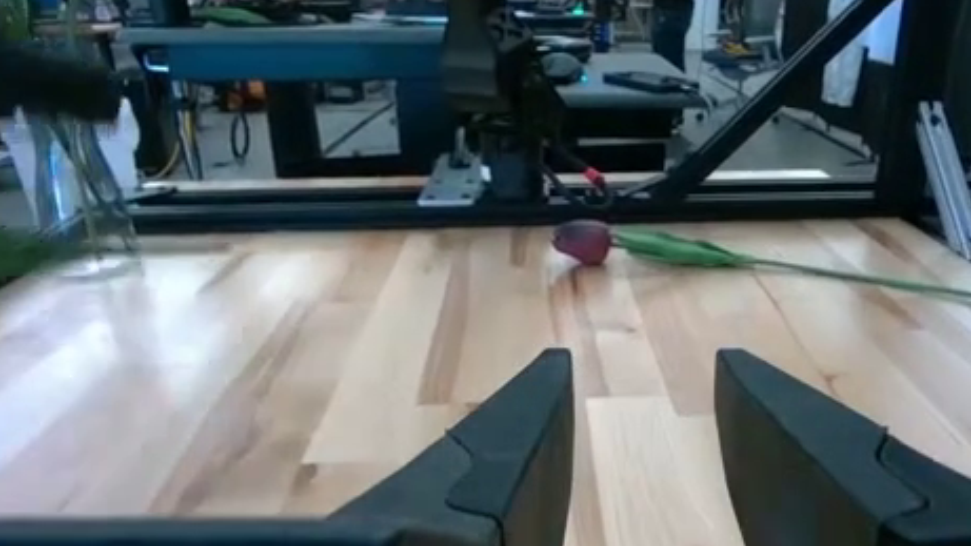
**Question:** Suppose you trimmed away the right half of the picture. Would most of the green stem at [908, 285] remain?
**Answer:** No.

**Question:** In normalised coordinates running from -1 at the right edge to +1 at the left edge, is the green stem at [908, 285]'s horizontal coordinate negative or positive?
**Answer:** Negative.

